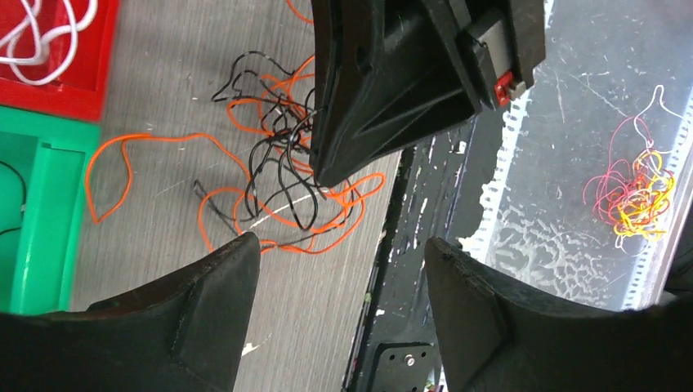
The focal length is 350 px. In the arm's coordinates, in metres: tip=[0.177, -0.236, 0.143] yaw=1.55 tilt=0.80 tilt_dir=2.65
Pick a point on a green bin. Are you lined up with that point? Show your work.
Green bin: at (49, 144)
Spot straight below the gripper: (267, 193)
Error right in the picture ≈ -0.116 m
Error up in the picture ≈ 0.039 m
Picture right, in the arm's axes = (cos(yaw), sin(yaw)) = (cos(1.55), sin(1.55)) = (0.021, 1.000)
Picture up, in the arm's axes = (-sin(yaw), cos(yaw)) = (-1.000, 0.021)
Move = error right · picture right + error up · picture up = -0.116 · (0.021, 1.000) + 0.039 · (-1.000, 0.021) = (-0.041, -0.115) m
Goal = tip + move = (0.177, -0.236) + (-0.041, -0.115) = (0.136, -0.351) m
Distance to move = √((-0.041)² + (-0.115)²) = 0.122 m
Lined up (within 0.02 m)? 0.122 ≥ 0.02, so no
